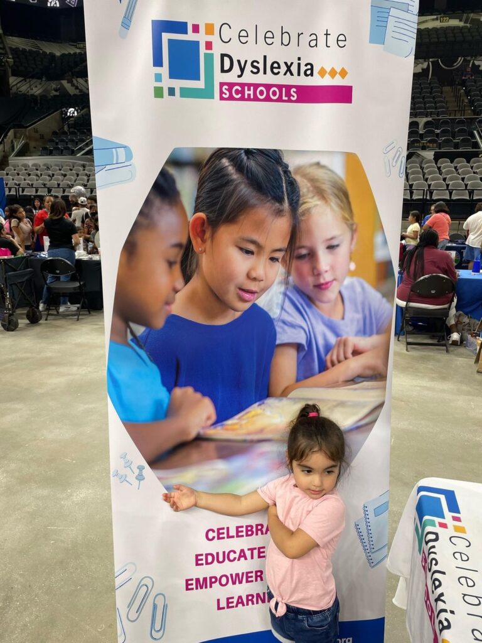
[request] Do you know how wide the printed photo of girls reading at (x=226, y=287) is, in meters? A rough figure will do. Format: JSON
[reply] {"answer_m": 0.72}
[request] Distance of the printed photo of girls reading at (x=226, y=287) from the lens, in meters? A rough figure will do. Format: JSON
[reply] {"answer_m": 1.76}
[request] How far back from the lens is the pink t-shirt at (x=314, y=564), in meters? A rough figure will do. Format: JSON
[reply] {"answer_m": 1.76}
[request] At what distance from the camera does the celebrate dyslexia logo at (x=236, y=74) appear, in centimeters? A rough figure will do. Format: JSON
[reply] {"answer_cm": 165}
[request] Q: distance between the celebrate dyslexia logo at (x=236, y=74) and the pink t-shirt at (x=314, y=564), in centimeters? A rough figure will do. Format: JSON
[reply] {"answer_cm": 130}
